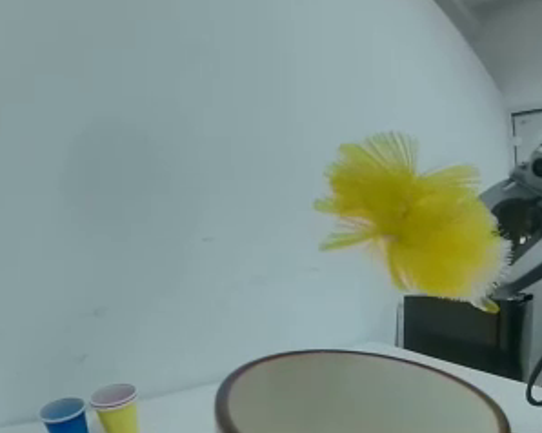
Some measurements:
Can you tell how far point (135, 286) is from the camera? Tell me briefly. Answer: I'd say 20.7 inches.
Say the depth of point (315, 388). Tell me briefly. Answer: The camera is 3.4 inches from point (315, 388).
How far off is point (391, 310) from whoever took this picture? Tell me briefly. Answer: Depth: 34.0 inches.
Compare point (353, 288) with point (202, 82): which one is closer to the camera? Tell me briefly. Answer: Point (202, 82), I think.
